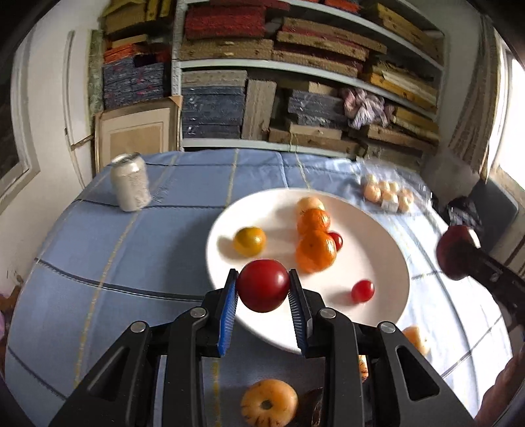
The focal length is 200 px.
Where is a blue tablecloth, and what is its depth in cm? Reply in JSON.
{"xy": [130, 250], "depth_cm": 23.4}
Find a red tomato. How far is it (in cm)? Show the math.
Position in the image: (263, 284)
Edges: (237, 286), (289, 286)
Size in pixels = 289 - 237 = 52 px
True size ≈ 2.9 cm
Depth = focal length × true size / size in pixels = 200 × 2.9 / 52 = 11.2 cm
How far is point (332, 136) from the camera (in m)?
1.170
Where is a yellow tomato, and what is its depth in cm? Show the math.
Position in the image: (249, 241)
Edges: (232, 243), (266, 240)
Size in pixels = √((266 - 232)² + (243 - 240)²) = 34 px
True size ≈ 3.9 cm
Depth = focal length × true size / size in pixels = 200 × 3.9 / 34 = 22.9 cm
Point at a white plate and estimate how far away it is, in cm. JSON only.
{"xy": [387, 262], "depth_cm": 23.9}
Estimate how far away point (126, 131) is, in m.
0.939
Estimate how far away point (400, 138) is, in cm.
103.8
